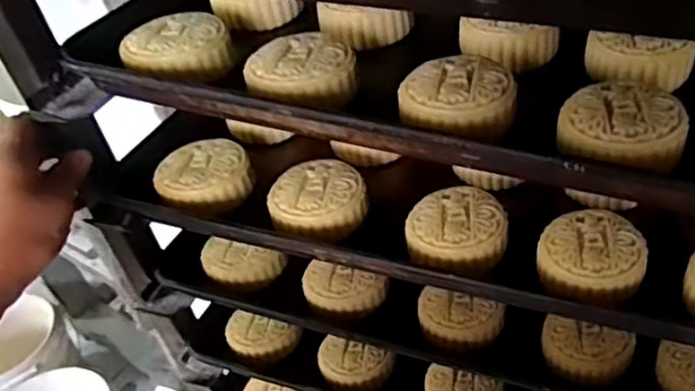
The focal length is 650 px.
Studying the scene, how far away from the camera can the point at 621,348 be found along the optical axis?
17.09 inches

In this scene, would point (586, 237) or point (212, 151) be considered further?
point (212, 151)

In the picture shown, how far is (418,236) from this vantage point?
418 millimetres

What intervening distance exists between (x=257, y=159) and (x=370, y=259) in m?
0.185

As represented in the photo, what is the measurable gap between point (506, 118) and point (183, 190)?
0.806ft

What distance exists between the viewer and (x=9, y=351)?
1587 mm

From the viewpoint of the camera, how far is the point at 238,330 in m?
0.630

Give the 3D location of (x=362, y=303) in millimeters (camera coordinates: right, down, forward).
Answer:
(14, 84, 512)

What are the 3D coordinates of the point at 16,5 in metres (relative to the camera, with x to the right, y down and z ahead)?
(-0.191, -0.112, 0.433)

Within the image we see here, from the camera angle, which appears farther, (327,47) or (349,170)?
(349,170)

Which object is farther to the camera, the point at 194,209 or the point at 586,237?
the point at 194,209

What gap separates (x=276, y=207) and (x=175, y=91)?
4.12 inches

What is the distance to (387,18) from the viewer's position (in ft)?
1.495

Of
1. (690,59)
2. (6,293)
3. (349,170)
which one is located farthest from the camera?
(349,170)

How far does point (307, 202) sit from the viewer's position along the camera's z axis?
1.493ft

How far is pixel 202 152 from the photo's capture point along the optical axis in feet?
1.693

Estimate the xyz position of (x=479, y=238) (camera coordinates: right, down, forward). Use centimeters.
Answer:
(8.4, 2.7, 40.5)

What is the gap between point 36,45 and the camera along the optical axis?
0.453 meters

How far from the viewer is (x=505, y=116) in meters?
0.349

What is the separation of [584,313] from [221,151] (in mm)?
291

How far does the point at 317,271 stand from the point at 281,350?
0.125 m

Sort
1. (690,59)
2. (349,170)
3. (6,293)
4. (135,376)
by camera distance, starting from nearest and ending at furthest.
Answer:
(690,59)
(6,293)
(349,170)
(135,376)

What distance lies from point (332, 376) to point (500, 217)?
0.243m
